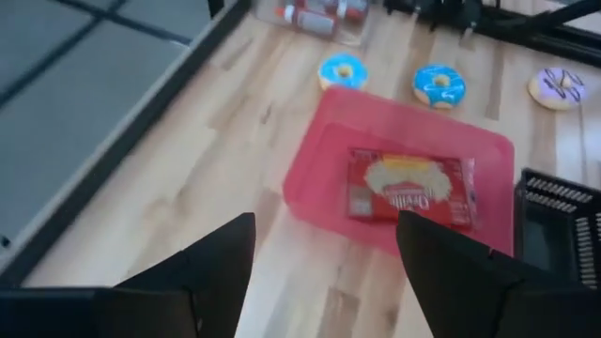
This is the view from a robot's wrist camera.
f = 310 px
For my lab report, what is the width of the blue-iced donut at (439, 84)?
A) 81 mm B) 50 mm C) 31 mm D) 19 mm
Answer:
A) 81 mm
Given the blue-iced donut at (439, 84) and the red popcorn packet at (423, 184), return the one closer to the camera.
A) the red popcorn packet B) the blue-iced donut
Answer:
A) the red popcorn packet
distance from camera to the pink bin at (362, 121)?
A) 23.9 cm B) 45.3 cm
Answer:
B) 45.3 cm
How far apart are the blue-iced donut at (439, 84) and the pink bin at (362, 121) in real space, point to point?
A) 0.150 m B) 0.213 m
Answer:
A) 0.150 m
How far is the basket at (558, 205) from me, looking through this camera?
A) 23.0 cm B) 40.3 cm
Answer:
B) 40.3 cm
